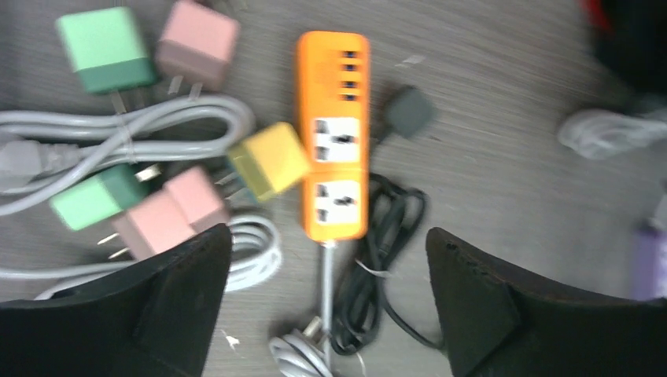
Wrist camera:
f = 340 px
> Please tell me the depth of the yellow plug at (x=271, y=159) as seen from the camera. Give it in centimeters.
Close to 23.2 centimetres.
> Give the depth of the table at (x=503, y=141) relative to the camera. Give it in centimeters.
Depth: 34.4 centimetres.
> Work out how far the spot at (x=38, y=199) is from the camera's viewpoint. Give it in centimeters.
20.4 centimetres or so.
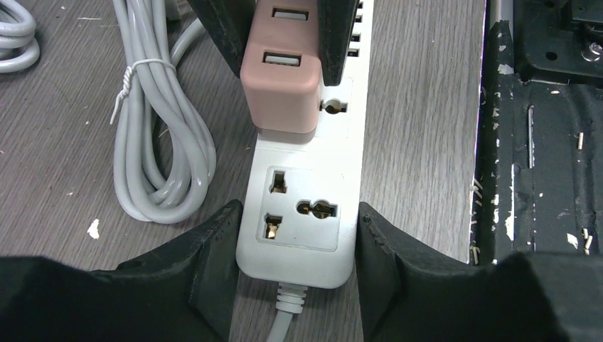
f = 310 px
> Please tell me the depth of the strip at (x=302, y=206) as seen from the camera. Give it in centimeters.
Close to 13.0 centimetres.
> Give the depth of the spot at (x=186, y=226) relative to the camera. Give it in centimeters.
Depth: 16.1 centimetres.
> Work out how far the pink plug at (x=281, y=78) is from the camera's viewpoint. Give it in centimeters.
9.7 centimetres or so.
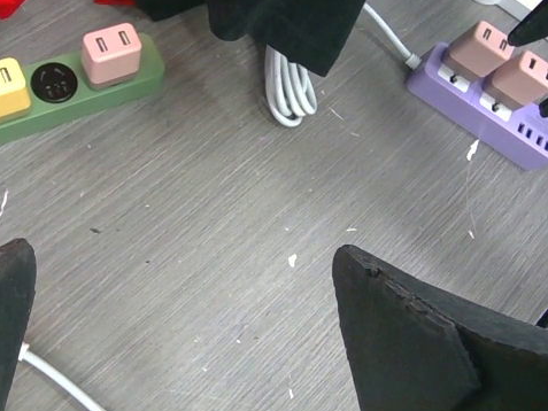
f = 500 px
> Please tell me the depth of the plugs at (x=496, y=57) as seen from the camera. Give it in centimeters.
Close to 48.2 centimetres.
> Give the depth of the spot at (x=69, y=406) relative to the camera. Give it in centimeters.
Depth: 34.0 centimetres.
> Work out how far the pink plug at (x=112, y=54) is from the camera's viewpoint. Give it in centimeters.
34.2 centimetres or so.
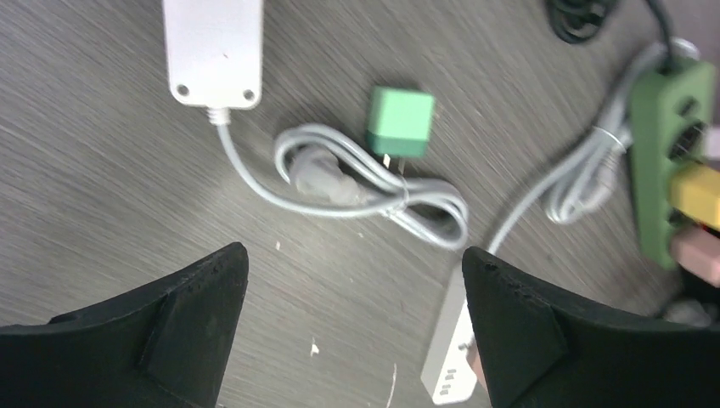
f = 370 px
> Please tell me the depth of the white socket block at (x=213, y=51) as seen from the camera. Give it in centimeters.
Close to 20.2 centimetres.
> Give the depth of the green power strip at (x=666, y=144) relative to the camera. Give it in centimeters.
Depth: 30.6 centimetres.
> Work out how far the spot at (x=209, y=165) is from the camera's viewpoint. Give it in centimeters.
25.7 centimetres or so.
